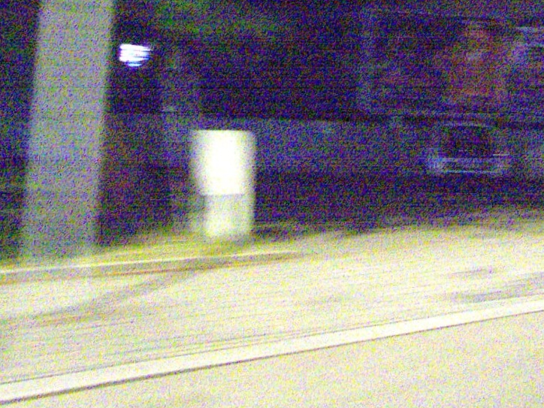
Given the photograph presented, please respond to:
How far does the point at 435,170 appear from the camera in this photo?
52.4ft

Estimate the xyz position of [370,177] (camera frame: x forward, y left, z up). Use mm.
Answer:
(17622, -2352, 599)

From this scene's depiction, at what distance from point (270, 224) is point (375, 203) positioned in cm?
338

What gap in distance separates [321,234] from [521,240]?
2.26m

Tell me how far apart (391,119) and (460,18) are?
129 inches

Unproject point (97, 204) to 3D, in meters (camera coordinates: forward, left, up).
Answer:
(10.85, 2.47, 0.01)

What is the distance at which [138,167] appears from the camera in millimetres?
18777

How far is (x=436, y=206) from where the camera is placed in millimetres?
11785

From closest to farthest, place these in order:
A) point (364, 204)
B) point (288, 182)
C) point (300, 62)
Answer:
point (364, 204) → point (288, 182) → point (300, 62)

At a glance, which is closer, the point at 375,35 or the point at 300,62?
the point at 375,35

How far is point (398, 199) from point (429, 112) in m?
8.62

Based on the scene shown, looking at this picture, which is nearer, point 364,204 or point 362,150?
point 364,204

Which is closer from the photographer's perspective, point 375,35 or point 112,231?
point 112,231

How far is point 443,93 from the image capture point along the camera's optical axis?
19625 mm

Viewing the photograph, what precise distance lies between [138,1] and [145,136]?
518 inches

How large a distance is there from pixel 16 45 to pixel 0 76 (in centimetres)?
79

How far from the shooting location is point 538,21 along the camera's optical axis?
1920 cm

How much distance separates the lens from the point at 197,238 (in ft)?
25.3

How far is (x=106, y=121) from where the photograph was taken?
8032mm

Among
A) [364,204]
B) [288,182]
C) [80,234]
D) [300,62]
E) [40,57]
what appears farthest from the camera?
[300,62]

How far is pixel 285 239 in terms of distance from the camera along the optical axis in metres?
8.30

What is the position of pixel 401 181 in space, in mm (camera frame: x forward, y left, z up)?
(16734, -2957, 498)

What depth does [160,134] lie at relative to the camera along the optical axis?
20.6m
